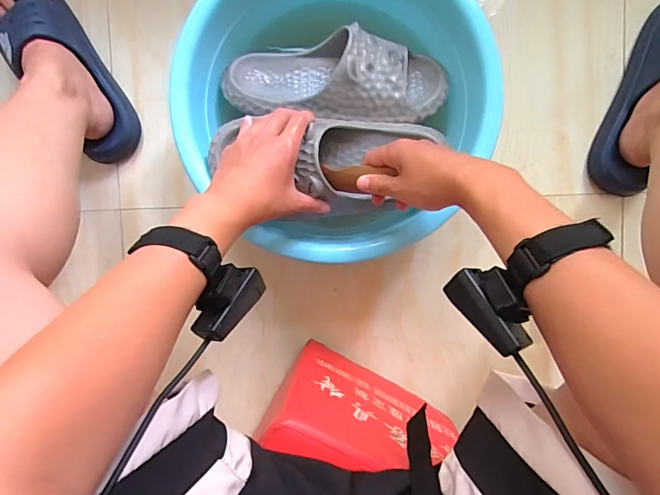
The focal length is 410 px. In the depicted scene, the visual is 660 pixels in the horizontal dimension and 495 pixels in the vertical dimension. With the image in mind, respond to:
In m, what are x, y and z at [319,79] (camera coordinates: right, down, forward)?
(-0.015, -0.232, 0.567)

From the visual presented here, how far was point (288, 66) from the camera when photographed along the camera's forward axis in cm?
56.2

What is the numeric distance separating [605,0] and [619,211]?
0.325 m

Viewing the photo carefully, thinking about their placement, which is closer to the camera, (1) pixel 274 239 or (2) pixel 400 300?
(1) pixel 274 239

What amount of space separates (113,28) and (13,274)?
1.760ft

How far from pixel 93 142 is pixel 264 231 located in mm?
334

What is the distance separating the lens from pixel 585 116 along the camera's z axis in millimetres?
637

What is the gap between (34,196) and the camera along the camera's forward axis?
1.222 ft

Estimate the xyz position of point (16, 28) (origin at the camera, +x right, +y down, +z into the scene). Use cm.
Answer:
(-45.3, -31.6, 59.3)

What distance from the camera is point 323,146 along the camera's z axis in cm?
51.1

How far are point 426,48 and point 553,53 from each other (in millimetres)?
231

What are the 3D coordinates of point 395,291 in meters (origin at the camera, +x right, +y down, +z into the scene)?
(0.107, 0.072, 0.672)

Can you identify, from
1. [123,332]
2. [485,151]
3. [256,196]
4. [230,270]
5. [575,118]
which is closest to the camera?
[123,332]

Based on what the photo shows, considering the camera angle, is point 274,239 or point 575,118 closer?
point 274,239

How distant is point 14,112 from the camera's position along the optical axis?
0.465 metres

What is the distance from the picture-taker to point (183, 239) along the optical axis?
1.062ft

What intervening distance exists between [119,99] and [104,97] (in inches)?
0.83

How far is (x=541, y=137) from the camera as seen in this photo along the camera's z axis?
642 millimetres

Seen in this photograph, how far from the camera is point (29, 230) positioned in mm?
344

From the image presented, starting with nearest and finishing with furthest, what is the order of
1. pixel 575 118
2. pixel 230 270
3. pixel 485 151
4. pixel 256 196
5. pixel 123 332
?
1. pixel 123 332
2. pixel 230 270
3. pixel 256 196
4. pixel 485 151
5. pixel 575 118

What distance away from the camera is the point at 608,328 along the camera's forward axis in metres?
0.231

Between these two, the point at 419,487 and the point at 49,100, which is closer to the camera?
the point at 419,487

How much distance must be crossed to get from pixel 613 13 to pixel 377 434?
27.82 inches
